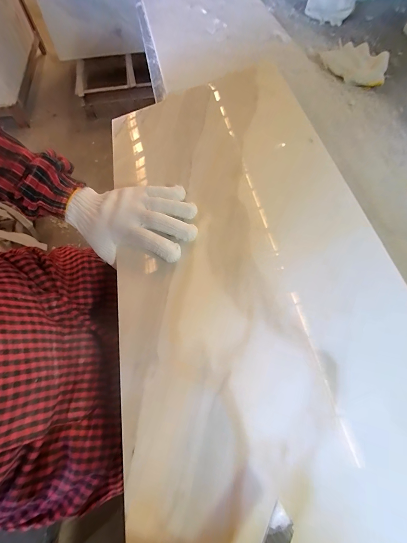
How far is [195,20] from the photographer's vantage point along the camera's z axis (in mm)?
611

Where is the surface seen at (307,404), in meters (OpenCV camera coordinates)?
(0.093, 0.118, 0.218)

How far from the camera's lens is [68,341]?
0.344m

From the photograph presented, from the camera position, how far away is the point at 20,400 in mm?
257

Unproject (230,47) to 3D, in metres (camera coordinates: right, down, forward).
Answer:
(0.056, -0.463, 0.507)

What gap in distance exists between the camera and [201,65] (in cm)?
52.2

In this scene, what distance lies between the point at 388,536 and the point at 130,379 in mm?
241

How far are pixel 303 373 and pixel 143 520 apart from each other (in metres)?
0.189

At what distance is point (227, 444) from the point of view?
0.217m

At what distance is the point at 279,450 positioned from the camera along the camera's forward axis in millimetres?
210

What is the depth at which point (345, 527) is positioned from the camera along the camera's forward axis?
18.5 cm

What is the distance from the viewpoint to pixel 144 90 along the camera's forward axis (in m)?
1.667

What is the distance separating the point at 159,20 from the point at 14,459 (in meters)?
0.950

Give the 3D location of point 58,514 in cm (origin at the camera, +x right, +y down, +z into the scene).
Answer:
(-16.7, 28.1, 28.4)

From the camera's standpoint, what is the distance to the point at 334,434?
20.7 cm

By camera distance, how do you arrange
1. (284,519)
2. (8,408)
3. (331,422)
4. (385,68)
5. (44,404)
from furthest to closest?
(385,68), (44,404), (8,408), (331,422), (284,519)

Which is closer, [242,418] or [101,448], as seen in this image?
[242,418]

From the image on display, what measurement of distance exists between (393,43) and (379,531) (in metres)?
0.777

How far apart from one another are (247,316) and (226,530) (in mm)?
174

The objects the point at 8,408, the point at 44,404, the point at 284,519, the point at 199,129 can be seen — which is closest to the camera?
the point at 284,519

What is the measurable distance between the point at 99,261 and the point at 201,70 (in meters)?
0.454

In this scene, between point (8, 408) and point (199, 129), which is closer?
point (8, 408)

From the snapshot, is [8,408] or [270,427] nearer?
[270,427]
